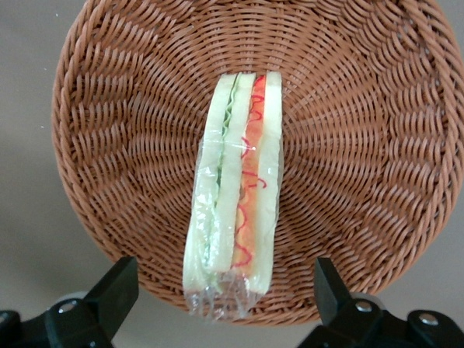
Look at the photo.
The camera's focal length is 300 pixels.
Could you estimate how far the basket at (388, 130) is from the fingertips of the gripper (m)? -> 0.168 meters
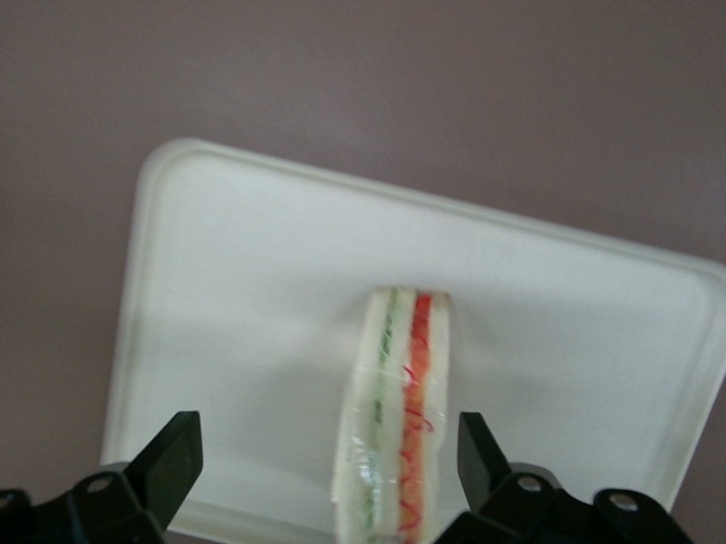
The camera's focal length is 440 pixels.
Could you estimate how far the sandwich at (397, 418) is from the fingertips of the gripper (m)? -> 0.072 meters
